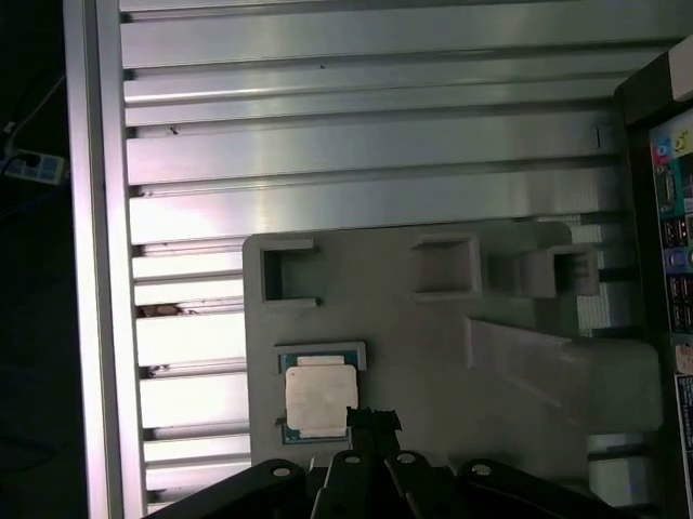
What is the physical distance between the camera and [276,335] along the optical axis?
27.4 cm

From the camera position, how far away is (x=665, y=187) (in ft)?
0.862

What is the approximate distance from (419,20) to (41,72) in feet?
3.969

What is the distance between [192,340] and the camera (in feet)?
0.913

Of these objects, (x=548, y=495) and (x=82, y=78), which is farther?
(x=82, y=78)

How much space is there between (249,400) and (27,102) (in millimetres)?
1226

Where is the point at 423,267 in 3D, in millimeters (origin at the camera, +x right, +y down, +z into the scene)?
(50, 2, 278)

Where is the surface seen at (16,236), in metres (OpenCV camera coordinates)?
(-0.831, -0.072, 1.067)

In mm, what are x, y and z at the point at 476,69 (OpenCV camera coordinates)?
(90, -134, 293)

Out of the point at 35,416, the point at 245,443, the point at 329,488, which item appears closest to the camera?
the point at 329,488

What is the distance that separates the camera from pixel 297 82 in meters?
0.289

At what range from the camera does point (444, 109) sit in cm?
29.1

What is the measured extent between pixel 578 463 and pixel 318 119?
0.285 metres

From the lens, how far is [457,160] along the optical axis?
0.946 feet

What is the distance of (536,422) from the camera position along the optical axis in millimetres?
278

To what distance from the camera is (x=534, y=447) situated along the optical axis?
277 mm

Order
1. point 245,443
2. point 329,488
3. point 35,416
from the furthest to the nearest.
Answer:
point 35,416, point 245,443, point 329,488

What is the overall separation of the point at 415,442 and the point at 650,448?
15.9cm

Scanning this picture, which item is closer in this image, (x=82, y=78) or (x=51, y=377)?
(x=82, y=78)

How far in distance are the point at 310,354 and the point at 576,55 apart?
27.3 cm

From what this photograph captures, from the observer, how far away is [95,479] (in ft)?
0.885

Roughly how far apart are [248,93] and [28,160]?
42.31 inches

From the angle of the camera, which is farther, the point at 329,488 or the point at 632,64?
the point at 632,64
